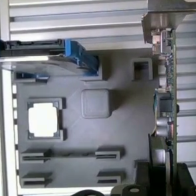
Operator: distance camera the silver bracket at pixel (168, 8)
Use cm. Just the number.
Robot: 13.9
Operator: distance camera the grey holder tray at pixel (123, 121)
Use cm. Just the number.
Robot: 39.6
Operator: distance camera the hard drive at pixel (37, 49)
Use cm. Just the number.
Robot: 26.3
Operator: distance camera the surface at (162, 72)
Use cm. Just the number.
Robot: 38.5
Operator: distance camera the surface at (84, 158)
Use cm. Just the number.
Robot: 40.6
